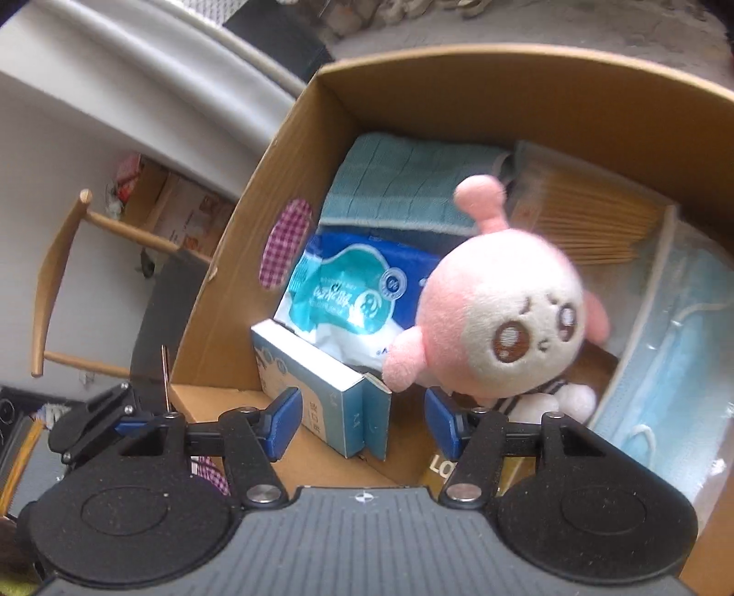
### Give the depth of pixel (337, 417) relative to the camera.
~0.218 metres

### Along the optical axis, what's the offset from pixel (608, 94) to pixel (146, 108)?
~0.620 metres

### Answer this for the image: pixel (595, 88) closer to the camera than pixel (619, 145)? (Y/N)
Y

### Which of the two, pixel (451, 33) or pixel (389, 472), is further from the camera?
pixel (451, 33)

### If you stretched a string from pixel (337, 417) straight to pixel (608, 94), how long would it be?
~0.257 metres

